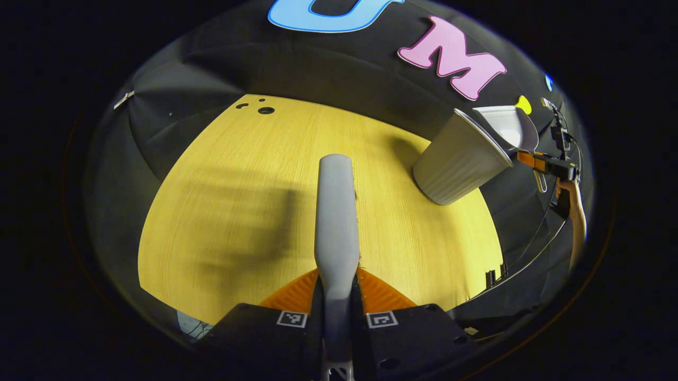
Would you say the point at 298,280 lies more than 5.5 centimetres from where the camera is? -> yes
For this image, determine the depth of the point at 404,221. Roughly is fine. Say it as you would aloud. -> thirty-six centimetres
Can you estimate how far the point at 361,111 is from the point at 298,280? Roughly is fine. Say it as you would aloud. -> sixty-four centimetres
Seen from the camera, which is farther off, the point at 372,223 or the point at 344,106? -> the point at 344,106
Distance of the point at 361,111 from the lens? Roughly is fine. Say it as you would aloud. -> fifty-eight centimetres
